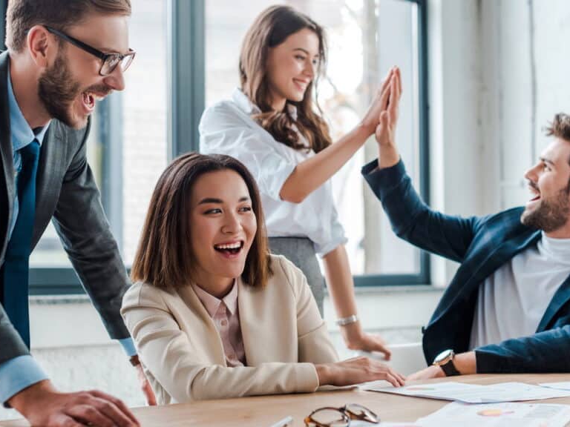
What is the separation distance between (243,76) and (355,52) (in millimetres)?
1864

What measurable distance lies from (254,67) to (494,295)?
3.05ft

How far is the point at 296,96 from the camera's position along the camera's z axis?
2.45 meters

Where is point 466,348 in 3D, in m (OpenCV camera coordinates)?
(0.52, 0.38, 2.41)

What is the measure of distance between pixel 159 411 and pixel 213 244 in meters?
0.50

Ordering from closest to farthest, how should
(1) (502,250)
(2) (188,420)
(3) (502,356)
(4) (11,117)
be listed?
1. (2) (188,420)
2. (4) (11,117)
3. (3) (502,356)
4. (1) (502,250)

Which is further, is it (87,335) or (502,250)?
(87,335)

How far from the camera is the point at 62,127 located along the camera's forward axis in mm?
1760

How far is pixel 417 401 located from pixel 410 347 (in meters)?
0.90

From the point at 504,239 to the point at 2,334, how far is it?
1602 mm

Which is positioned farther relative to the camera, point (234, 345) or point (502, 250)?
point (502, 250)

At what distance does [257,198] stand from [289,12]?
0.77 metres

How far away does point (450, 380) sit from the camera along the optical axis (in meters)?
1.73

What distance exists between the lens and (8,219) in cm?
155

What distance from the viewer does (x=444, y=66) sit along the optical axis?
13.6 ft

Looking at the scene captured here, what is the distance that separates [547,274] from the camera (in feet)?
7.57

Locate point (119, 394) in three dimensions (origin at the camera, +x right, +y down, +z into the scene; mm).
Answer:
(-598, 652, 3095)

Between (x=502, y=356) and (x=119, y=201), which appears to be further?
(x=119, y=201)

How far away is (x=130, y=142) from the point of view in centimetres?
346

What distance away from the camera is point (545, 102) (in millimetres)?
3967

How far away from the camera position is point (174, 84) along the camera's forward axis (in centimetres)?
340

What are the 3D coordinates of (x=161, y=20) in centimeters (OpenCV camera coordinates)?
(-50, -79, 349)

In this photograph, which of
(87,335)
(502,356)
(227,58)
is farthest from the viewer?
(227,58)
